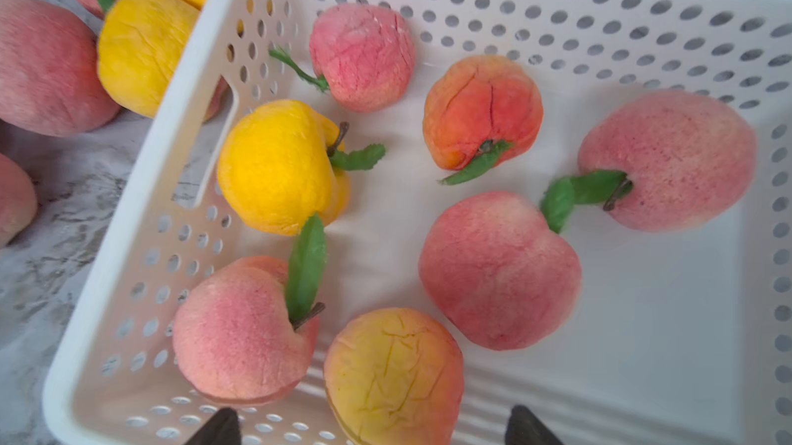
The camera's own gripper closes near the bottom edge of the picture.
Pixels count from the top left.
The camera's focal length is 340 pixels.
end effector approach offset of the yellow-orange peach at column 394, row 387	3.7 centimeters
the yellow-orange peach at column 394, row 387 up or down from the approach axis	down
